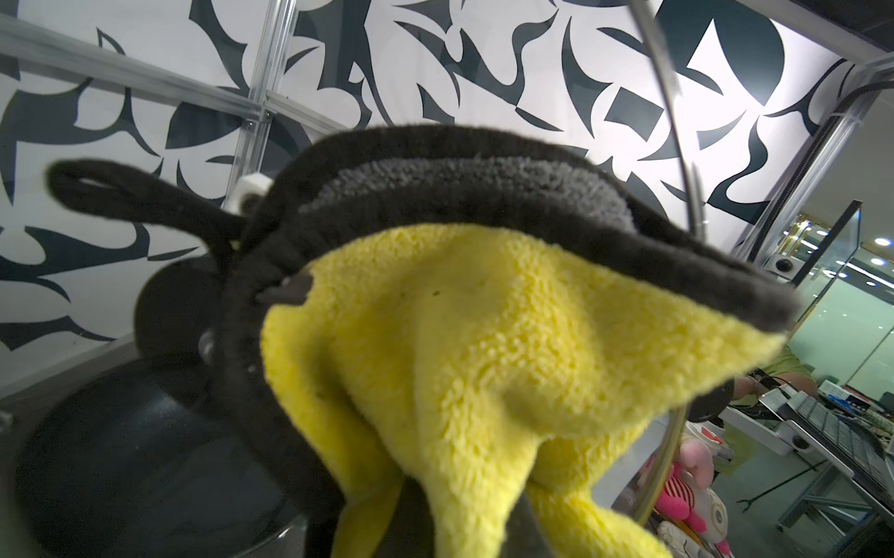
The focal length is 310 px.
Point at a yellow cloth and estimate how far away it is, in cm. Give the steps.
Pixel: (473, 363)
Opposite edges: (273, 391), (707, 391)
Apparent size = 707 − 273 = 434 px
Actual size ≈ 8.8 cm
Depth = focal length × actual size ÷ apparent size = 310 × 8.8 ÷ 434 = 6.3 cm
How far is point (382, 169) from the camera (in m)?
0.064
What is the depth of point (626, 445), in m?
0.075
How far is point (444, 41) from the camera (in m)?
0.608
